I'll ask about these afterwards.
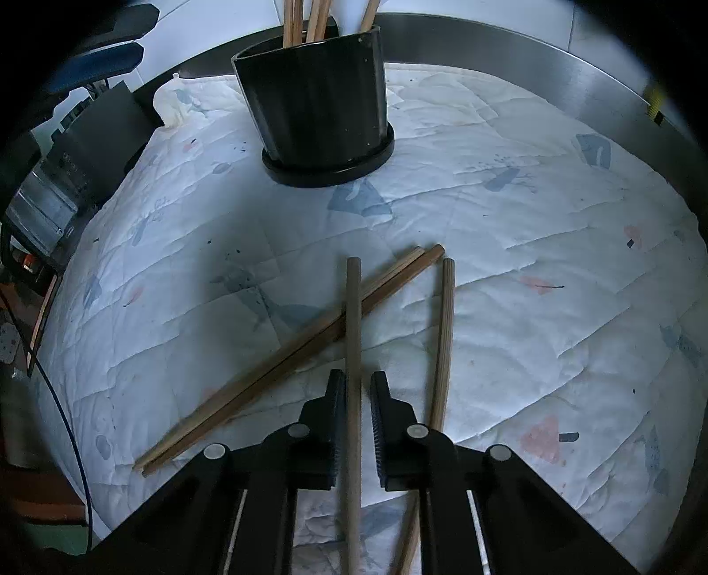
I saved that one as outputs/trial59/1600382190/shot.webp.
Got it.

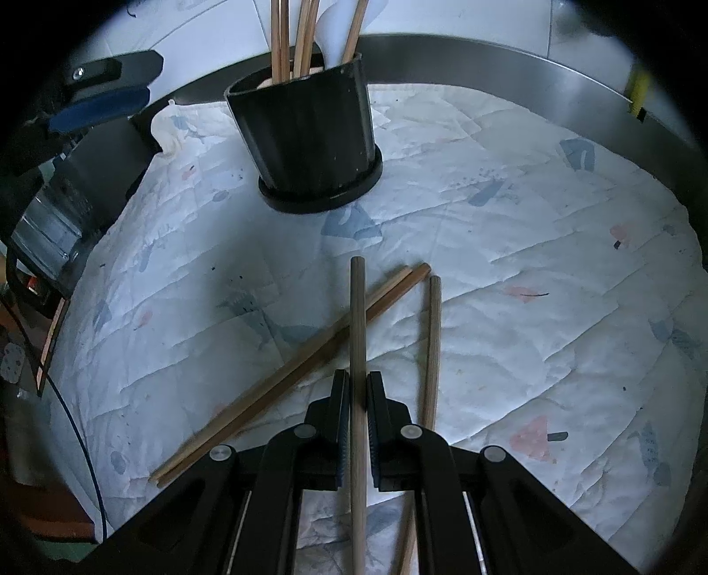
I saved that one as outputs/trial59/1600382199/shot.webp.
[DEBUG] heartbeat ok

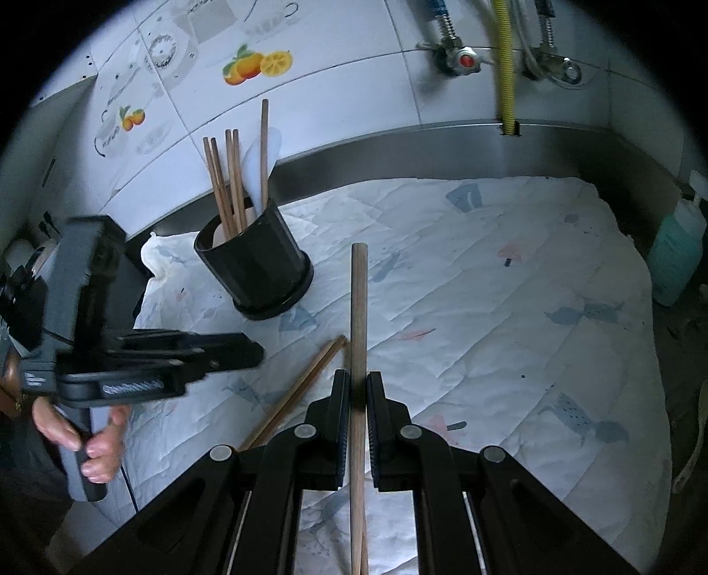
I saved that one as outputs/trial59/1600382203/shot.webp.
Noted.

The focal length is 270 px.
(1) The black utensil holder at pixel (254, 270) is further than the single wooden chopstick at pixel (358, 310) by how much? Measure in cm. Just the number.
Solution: 12.2
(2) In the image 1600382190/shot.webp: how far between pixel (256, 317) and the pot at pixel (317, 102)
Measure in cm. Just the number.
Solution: 13.3
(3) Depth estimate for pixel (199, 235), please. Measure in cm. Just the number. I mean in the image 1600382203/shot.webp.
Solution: 27.1
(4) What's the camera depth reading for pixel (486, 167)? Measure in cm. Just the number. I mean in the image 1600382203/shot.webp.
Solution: 30.3
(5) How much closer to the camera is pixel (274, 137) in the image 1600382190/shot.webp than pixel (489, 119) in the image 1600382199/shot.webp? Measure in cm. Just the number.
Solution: 4.7
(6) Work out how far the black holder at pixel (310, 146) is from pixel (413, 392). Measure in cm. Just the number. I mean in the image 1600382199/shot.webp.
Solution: 16.4
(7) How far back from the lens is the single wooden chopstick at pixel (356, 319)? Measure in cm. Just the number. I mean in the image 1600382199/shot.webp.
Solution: 14.2
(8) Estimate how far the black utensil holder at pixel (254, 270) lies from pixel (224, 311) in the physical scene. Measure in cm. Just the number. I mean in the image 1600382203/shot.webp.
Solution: 11.8
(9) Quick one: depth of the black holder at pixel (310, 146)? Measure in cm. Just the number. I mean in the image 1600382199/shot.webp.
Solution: 15.6
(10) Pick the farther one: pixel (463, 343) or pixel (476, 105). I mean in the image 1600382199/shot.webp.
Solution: pixel (476, 105)
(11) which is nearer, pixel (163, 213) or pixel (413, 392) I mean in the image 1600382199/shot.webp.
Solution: pixel (413, 392)
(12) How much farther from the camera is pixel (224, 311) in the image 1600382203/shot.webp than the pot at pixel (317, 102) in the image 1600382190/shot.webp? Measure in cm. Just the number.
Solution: 21.2
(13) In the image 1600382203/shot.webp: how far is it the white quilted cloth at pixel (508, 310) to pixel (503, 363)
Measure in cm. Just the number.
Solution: 5.6
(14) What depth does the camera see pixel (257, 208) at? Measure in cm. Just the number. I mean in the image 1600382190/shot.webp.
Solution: 18.6
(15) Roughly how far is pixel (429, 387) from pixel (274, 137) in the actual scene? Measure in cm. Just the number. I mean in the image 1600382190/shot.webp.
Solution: 18.5
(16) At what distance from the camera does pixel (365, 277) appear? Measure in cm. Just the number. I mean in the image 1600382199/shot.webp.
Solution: 17.1
